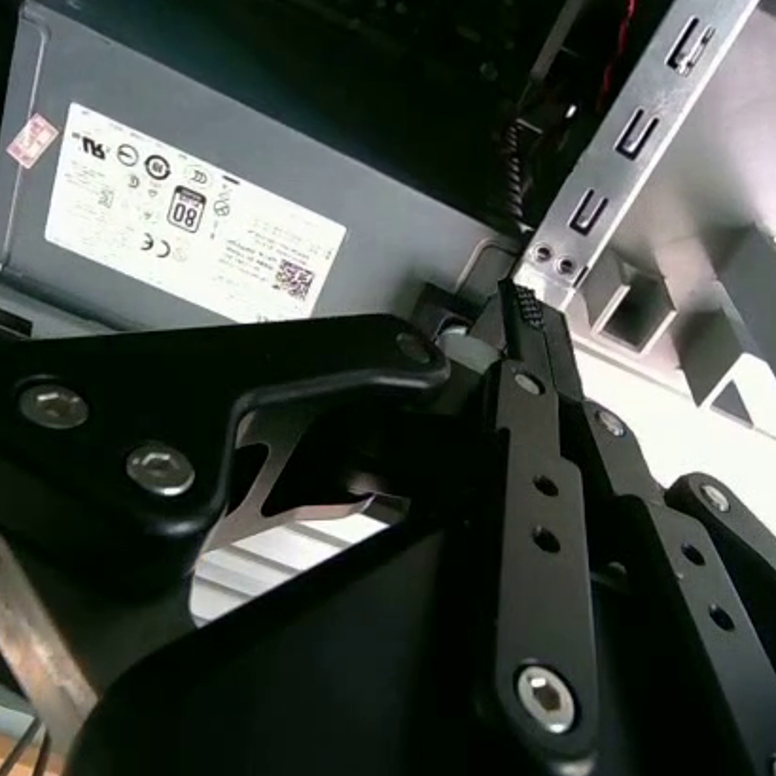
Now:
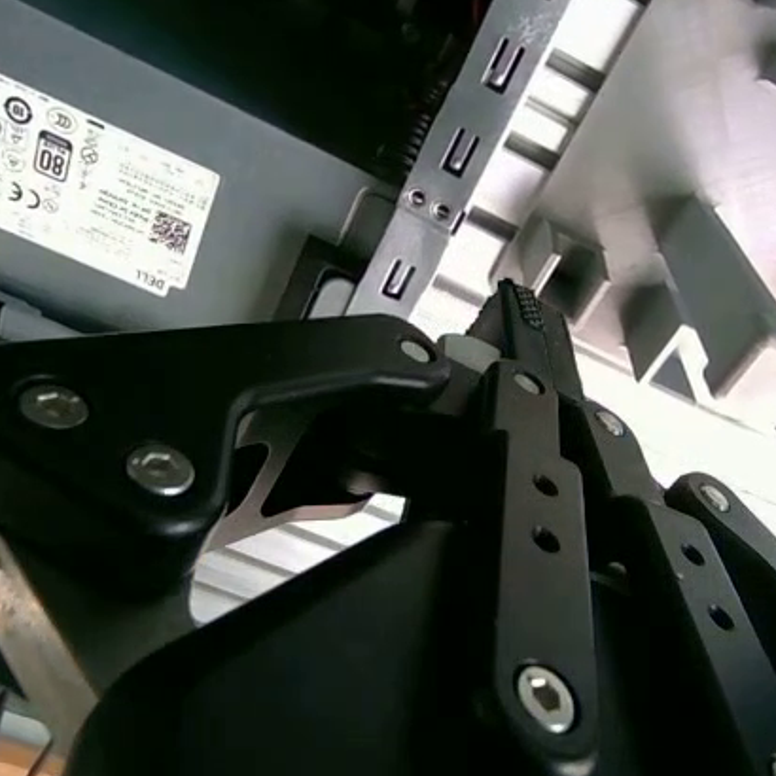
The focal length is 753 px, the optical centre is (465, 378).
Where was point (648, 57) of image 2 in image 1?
[715, 95]
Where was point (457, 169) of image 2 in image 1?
[583, 227]
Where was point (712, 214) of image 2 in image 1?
[772, 244]
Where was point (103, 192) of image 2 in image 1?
[231, 242]
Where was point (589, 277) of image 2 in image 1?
[653, 306]
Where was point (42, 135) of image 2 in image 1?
[178, 190]
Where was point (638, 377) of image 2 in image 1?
[698, 402]
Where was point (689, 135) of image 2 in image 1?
[753, 169]
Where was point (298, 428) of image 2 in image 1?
on the gripper
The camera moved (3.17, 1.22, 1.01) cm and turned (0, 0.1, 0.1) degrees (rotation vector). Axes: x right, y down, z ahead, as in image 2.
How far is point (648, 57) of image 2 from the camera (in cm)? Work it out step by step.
In image 1: (715, 95)
Lens distortion: small
Without the rotation = (715, 95) rotated by (0, -0.1, -0.1) degrees = (713, 95)
Disparity in x = 713 - 648 = 65 px
Pixels from centre = 713 - 465 = 248 px
Depth = (focal length × move right - pixels from centre × move ahead) / disparity = (753 × 3.17 - 248 × 1.01) / 65 = (2387.01 - 250.48) / 65 = 2136.53 / 65 = 32.9 cm
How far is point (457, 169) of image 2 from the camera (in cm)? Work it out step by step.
In image 1: (583, 227)
Lens distortion: small
Without the rotation = (583, 227) rotated by (0, -0.1, -0.1) degrees = (581, 227)
Disparity in x = 581 - 457 = 124 px
Pixels from centre = 581 - 465 = 116 px
Depth = (focal length × move right - pixels from centre × move ahead) / disparity = (753 × 3.17 - 116 × 1.01) / 124 = (2387.01 - 117.16) / 124 = 2269.85 / 124 = 18.3 cm
